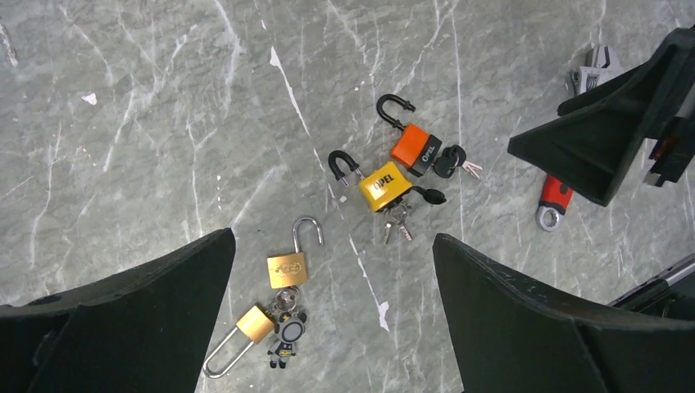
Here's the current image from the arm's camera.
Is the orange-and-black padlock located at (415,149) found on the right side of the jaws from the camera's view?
Yes.
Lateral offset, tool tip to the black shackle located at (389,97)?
The horizontal offset in the image from the tool tip to the black shackle located at (389,97) is 5.1cm right.
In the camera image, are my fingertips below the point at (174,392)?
No.
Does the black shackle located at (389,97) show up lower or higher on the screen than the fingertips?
In the image, the black shackle located at (389,97) appears higher than the fingertips.
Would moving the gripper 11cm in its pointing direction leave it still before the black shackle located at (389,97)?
Yes.
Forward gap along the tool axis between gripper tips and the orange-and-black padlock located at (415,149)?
The approach depth from the fingertips to the orange-and-black padlock located at (415,149) is about 19.8cm.
